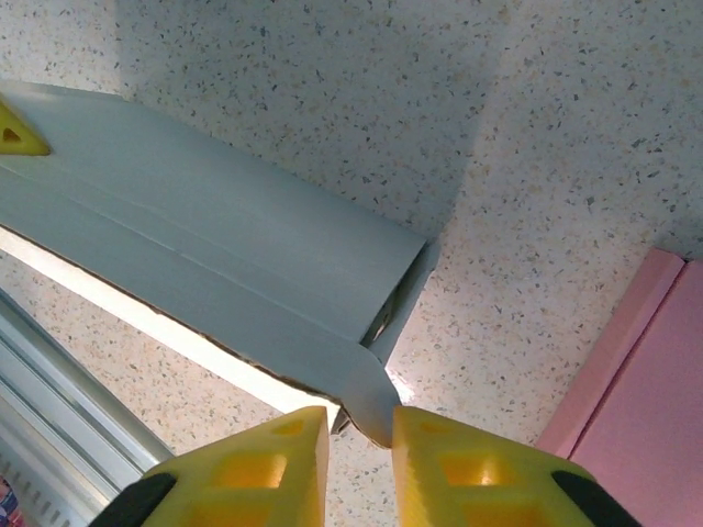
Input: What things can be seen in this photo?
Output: A grey-blue folded cardboard piece, a pink box-like object, yellow gripper fingers, a silvery ridged object and a speckled surface.
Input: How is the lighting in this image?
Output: The lighting is uneven, with a shadow over much of the speckled surface and a very bright strip along the cardboard's lower edge.
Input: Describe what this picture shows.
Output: Yellow gripper fingers are at the edge of a grey-blue folded cardboard piece on a speckled pale surface, with a pink object to the right and a silvery ridged object at the lower left.
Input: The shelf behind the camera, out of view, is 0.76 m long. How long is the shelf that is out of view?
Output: 0.76 m
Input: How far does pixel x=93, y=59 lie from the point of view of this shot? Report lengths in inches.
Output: 10.2 in
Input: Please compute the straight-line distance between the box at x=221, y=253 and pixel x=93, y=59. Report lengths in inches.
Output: 8.5 in
